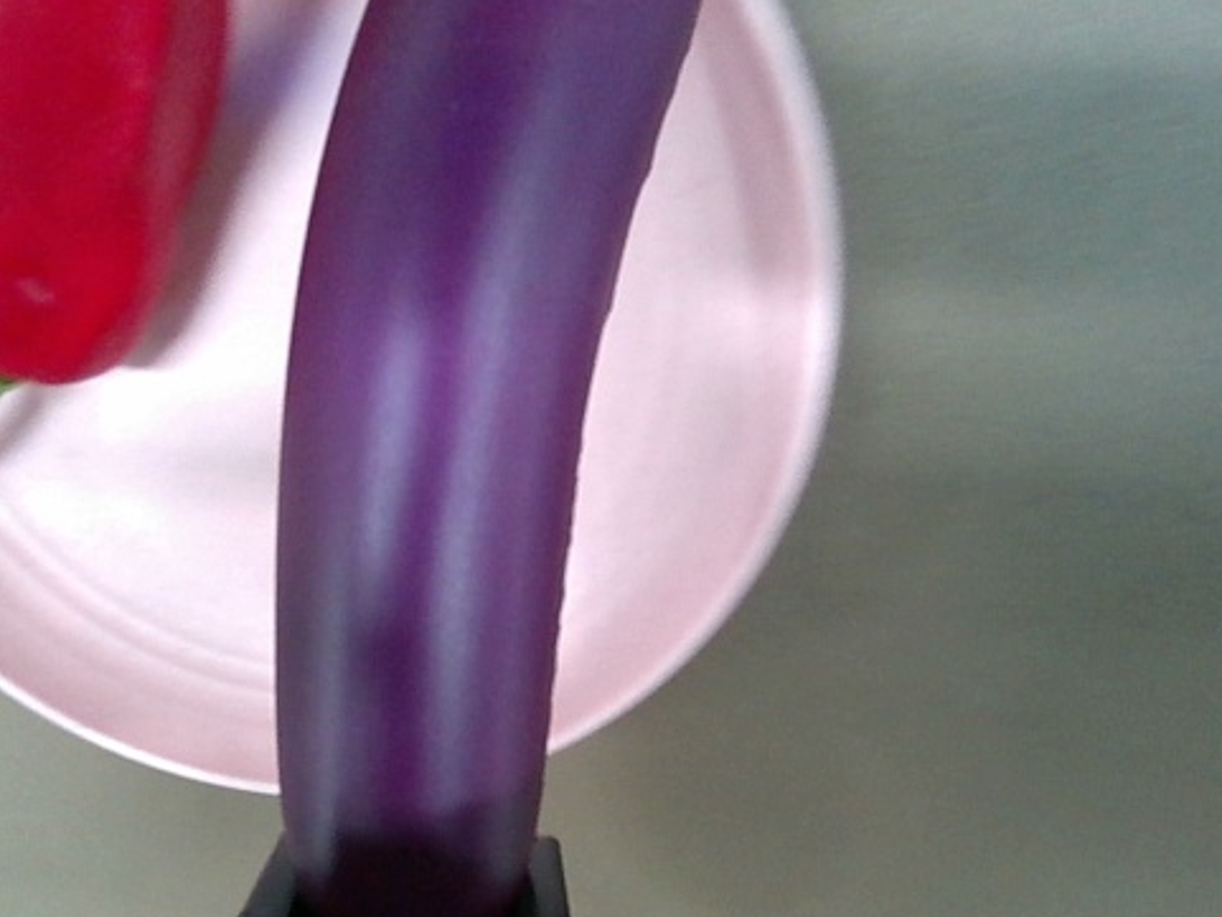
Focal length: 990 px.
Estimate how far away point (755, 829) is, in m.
0.246
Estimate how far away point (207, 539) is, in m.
0.215
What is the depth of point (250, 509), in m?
0.211
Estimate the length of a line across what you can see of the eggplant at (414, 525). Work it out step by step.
Real size ≈ 3.3 cm
Edges: (280, 500), (564, 554)
Size in the image = √((564 − 280)² + (554 − 500)²) = 289 px
